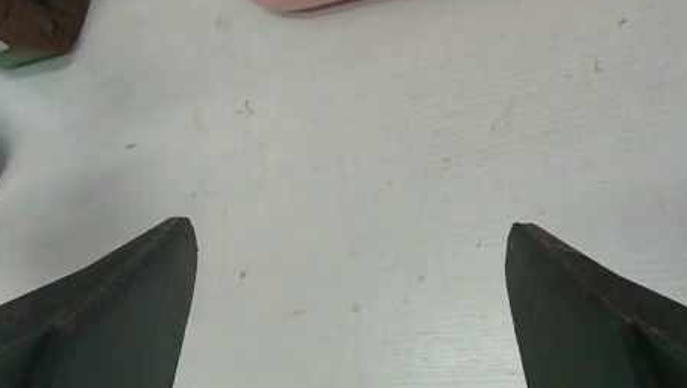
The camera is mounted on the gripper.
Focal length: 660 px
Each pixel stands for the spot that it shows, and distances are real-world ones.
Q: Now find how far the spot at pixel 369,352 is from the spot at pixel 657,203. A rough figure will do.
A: Around 173 mm, point to point.
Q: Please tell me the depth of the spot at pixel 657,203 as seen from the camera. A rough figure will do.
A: Its depth is about 314 mm.
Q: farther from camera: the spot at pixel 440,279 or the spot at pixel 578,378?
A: I think the spot at pixel 440,279.
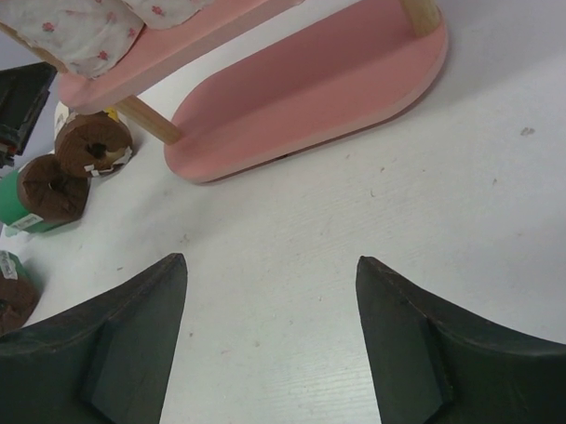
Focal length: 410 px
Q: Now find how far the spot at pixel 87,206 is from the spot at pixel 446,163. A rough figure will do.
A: Around 586 mm, point to point.
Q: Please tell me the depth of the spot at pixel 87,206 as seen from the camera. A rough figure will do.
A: Its depth is about 696 mm.
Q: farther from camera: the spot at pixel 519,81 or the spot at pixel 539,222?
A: I think the spot at pixel 519,81.
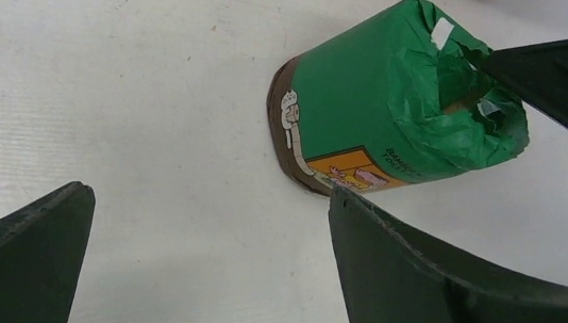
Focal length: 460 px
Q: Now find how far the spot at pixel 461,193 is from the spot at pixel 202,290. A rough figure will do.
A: Around 286 mm, point to point.
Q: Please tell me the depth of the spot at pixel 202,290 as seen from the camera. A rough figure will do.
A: Its depth is about 302 mm.
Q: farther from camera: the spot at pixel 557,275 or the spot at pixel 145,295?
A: I think the spot at pixel 557,275.
